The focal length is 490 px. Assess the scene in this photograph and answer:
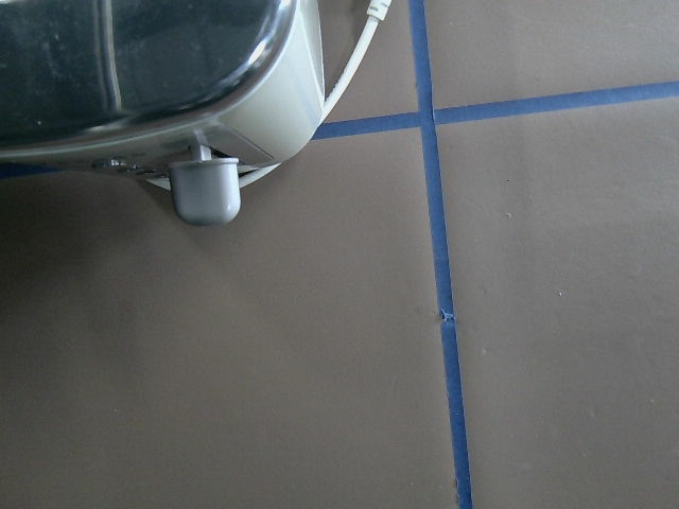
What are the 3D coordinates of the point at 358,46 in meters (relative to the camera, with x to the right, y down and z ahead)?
(0.012, -0.135, 0.316)

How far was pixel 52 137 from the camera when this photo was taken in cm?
15.2

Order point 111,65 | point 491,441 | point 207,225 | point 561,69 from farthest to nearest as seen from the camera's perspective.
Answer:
point 491,441 > point 561,69 > point 207,225 > point 111,65

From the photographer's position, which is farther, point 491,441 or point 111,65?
point 491,441

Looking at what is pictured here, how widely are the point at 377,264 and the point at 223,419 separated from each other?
0.502ft

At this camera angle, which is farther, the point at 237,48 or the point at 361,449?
the point at 361,449

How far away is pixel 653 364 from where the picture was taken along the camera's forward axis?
0.335 m

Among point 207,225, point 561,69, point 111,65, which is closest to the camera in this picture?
point 111,65

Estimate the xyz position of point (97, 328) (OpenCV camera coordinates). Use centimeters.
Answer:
(-16.9, 4.9, 34.3)

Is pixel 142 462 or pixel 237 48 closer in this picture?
pixel 237 48

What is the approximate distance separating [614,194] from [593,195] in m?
0.014

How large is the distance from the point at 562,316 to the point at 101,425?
32.9cm

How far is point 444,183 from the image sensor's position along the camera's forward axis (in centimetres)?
32.9

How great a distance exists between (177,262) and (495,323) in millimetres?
221

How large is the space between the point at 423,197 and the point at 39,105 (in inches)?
9.18

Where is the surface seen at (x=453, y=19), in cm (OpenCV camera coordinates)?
(7.4, -15.4, 32.0)

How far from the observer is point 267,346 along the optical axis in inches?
13.43

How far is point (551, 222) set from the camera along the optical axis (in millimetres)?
329

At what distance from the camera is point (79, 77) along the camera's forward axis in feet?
0.484

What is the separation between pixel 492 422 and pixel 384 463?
0.080 metres

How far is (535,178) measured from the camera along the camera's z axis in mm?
327

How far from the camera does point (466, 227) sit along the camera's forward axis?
331mm

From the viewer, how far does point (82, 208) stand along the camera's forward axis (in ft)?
1.102
